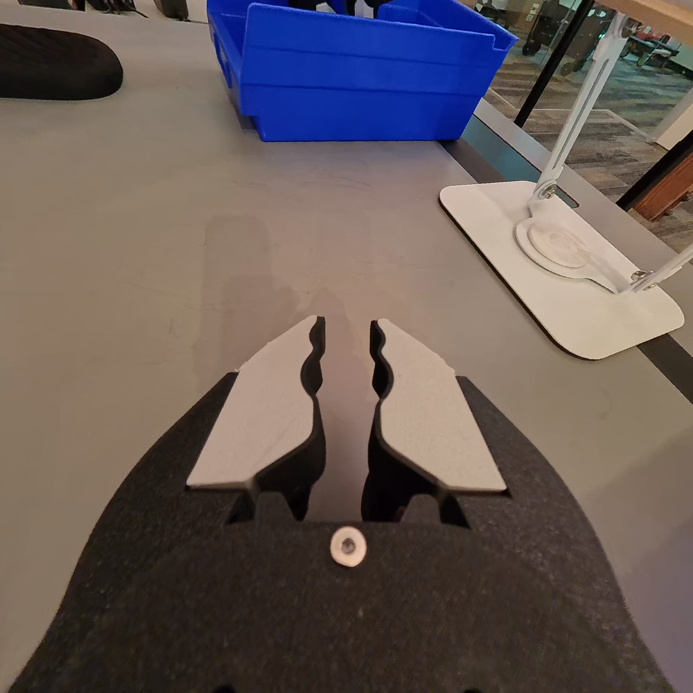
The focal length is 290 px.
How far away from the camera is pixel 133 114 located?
0.990ft

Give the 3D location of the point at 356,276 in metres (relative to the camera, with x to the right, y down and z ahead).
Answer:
(0.008, -0.057, 0.236)

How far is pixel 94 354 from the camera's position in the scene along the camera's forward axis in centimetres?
16.8

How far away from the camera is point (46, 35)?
315 millimetres

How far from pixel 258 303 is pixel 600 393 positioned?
0.257 m

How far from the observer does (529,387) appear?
20.7cm

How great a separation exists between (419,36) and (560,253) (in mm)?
245

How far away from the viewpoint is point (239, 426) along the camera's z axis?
74mm

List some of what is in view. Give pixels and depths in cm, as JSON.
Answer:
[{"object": "blue bin", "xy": [360, 75], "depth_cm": 28.7}, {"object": "grey table", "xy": [131, 232], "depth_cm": 22.0}]

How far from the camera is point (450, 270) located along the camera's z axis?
0.259 m

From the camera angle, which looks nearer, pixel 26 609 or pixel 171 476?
pixel 171 476

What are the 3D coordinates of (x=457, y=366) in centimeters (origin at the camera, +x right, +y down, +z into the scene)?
(7.9, 1.4, 20.6)

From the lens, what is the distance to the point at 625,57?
14.448 feet

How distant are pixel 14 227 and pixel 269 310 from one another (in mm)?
188

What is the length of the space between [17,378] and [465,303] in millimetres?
292

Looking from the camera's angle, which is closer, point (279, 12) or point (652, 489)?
point (652, 489)

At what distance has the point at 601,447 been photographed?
7.55 inches

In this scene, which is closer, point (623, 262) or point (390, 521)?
point (390, 521)
